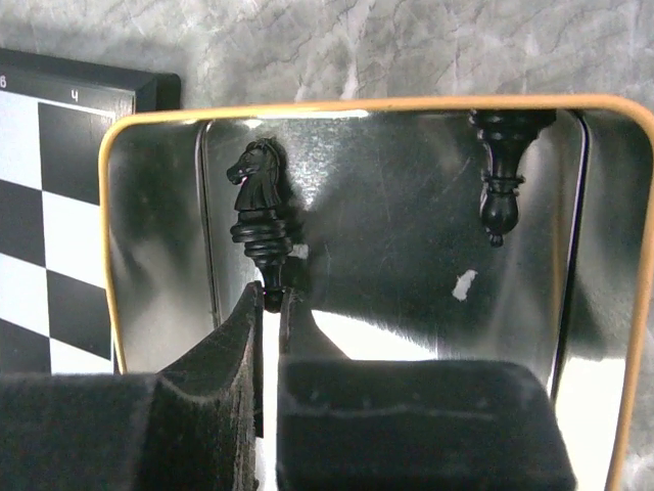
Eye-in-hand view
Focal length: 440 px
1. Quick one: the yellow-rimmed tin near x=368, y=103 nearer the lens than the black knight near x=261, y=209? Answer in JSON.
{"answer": true}
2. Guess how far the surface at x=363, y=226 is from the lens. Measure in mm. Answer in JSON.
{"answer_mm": 142}
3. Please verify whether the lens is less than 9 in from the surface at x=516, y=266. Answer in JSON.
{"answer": true}
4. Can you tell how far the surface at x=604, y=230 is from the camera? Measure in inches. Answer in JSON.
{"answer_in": 5}
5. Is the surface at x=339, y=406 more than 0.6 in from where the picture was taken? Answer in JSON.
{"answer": true}
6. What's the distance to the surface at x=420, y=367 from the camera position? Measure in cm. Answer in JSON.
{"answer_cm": 4}
